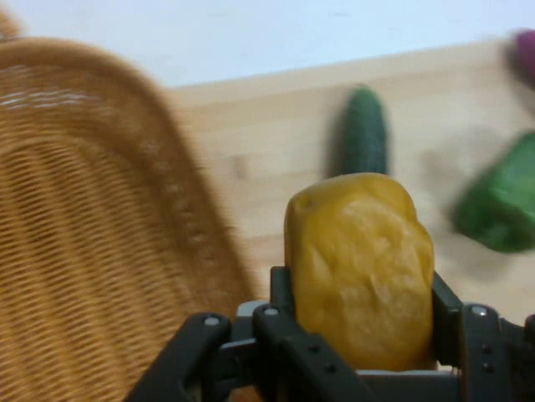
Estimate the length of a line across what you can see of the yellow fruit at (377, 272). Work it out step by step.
Real size ~ 4.2 cm
Edge pixels: (291, 272), (433, 272)
Size in pixels = 433 - 291 = 142 px
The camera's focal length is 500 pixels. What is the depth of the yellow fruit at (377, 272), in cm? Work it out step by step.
Distance from the camera = focal length * real size / size in pixels = 500 * 4.2 / 142 = 14.8 cm
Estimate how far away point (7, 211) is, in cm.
38.7
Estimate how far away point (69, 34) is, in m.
0.442
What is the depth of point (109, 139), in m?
0.397
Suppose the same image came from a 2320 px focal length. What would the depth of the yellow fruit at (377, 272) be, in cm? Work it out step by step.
Distance from the camera = focal length * real size / size in pixels = 2320 * 4.2 / 142 = 68.6 cm
